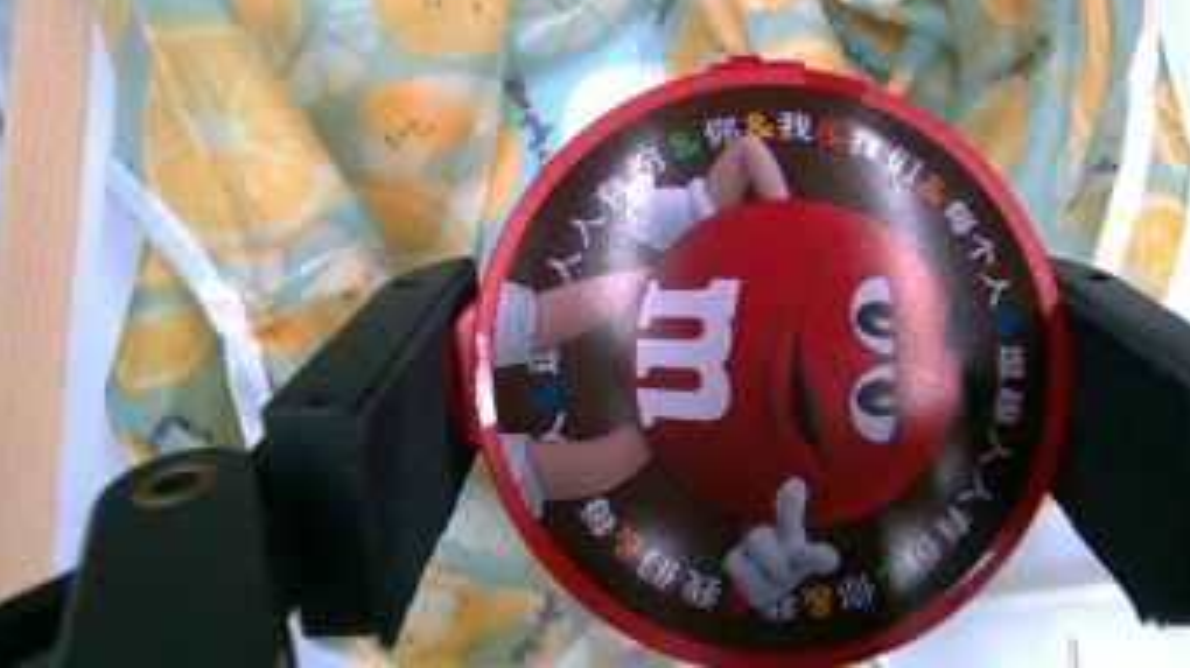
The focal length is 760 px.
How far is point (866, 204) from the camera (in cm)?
8.0
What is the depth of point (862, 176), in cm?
8.0
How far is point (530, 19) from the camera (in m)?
0.205
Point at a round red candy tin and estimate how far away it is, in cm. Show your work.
Pixel: (775, 368)
Opposite edges: (477, 361), (1065, 361)
Size in the image = 1065 - 477 = 588 px
True size ≈ 6.2 cm
Depth = focal length * true size / size in the image = 760 * 6.2 / 588 = 8.0 cm
